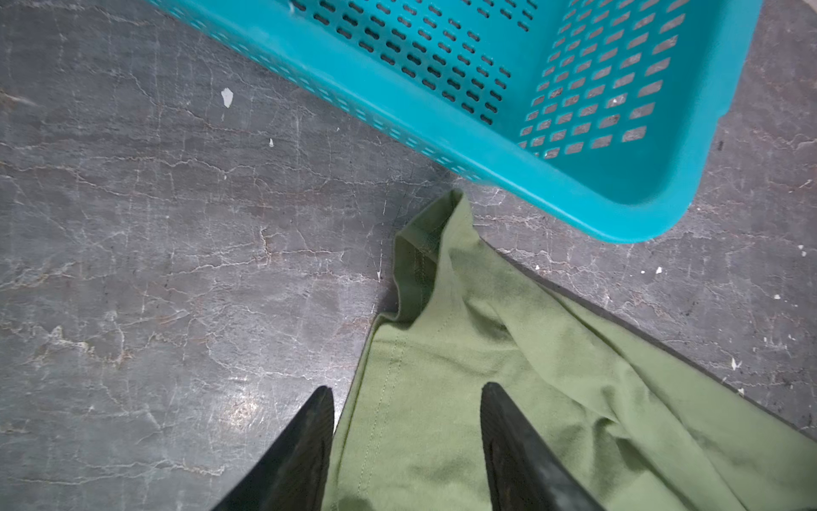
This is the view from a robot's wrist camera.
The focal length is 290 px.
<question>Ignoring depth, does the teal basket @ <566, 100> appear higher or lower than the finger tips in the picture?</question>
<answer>higher</answer>
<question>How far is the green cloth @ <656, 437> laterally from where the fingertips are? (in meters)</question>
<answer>right: 0.191</answer>
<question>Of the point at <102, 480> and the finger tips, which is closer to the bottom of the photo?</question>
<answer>the point at <102, 480></answer>
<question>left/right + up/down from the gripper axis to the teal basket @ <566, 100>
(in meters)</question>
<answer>right: 0.095; up: 0.085</answer>
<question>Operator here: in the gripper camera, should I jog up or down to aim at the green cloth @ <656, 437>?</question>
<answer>down</answer>
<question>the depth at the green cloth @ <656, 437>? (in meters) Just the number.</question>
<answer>0.216</answer>
